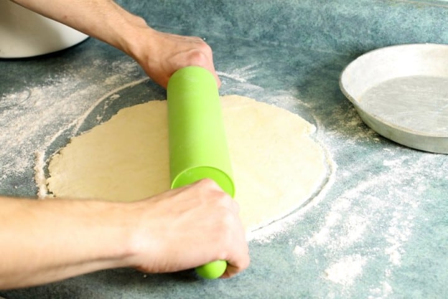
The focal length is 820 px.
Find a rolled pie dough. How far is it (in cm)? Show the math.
Location: (146, 170)
Opposite edges: (51, 161), (323, 159)
Span in pixels = √((323 - 51)² + (161 - 159)²) = 272 px
Physical span ≈ 32.8 cm
Distance = focal length × physical span / span in pixels = 820 × 32.8 / 272 = 98.9 cm
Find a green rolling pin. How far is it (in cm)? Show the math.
Location: (198, 139)
Opposite edges: (189, 68), (215, 277)
Span in pixels = √((215 - 189)² + (277 - 68)²) = 211 px
Physical span ≈ 23.4 cm
Distance = focal length × physical span / span in pixels = 820 × 23.4 / 211 = 90.9 cm
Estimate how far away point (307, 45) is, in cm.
123.0
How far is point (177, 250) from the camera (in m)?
0.771
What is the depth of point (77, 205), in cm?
75.6
